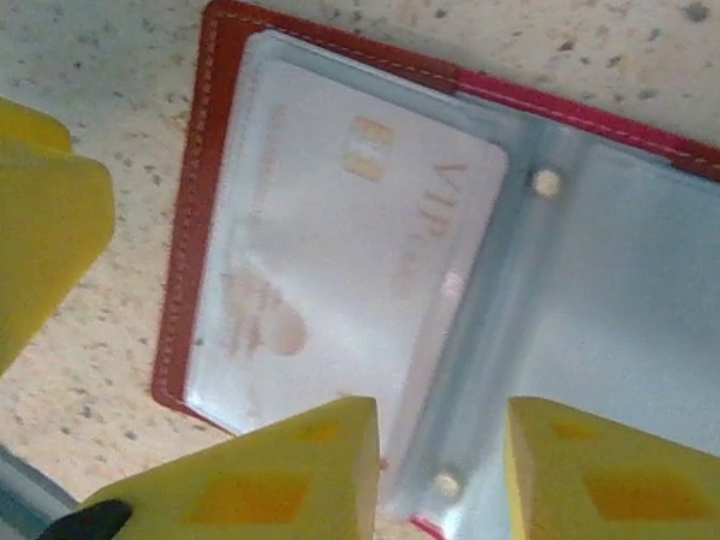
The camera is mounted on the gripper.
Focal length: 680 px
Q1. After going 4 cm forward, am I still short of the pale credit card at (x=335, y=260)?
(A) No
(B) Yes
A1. B

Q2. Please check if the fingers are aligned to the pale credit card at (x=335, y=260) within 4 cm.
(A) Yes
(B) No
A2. A

